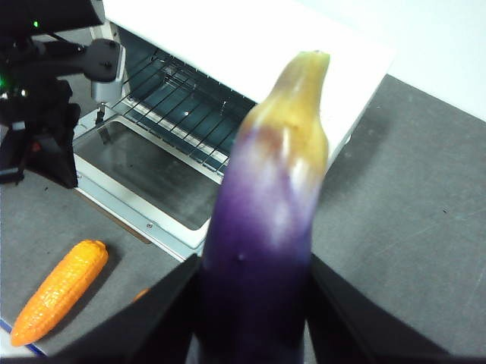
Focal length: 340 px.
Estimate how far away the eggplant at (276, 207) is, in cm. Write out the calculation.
Real size ≈ 2.7 cm
Edge pixels: (216, 200), (315, 213)
Size in pixels = √((315 − 216)² + (213 − 200)²) = 100 px
Distance = focal length × real size / size in pixels = 340 × 2.7 / 100 = 9.2 cm
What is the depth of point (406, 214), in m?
0.57
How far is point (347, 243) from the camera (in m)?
0.53
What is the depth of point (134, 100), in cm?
58.4
